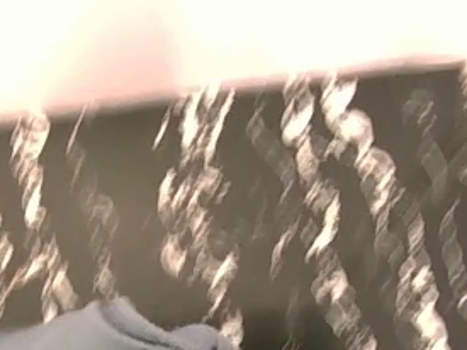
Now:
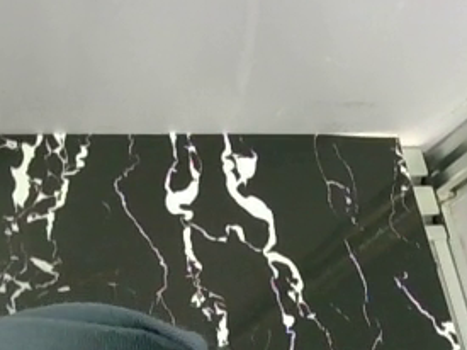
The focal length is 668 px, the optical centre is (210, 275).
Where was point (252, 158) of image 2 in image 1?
[352, 84]
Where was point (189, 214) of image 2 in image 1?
[306, 129]
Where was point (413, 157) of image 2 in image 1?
out of view
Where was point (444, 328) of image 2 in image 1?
out of view
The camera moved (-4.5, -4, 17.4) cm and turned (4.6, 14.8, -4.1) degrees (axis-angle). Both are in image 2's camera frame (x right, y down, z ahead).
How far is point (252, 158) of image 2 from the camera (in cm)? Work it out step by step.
Same point in image 1: (352, 84)
Lens distortion: small
Without the rotation = (352, 84) rotated by (-4.6, -14.8, 4.1) degrees = (187, 149)
Disparity in x = 187 - 252 = -65 px
Pixels from centre = 187 - 210 = -23 px
Depth = (focal length × move right - pixels from centre × move ahead) / disparity = (668 × (-4.5) - (-23) × 17.4) / (-65) = (-3006 - (-400.2)) / (-65) = -2605.8 / (-65) = 40.1 cm
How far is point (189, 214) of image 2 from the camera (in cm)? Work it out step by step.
Same point in image 1: (306, 129)
Lens distortion: small
Without the rotation = (306, 129) rotated by (-4.6, -14.8, 4.1) degrees = (141, 186)
Disparity in x = 141 - 189 = -48 px
Pixels from centre = 141 - 210 = -69 px
Depth = (focal length × move right - pixels from centre × move ahead) / disparity = (668 × (-4.5) - (-69) × 17.4) / (-48) = (-3006 - (-1200.6)) / (-48) = -1805.4 / (-48) = 37.6 cm
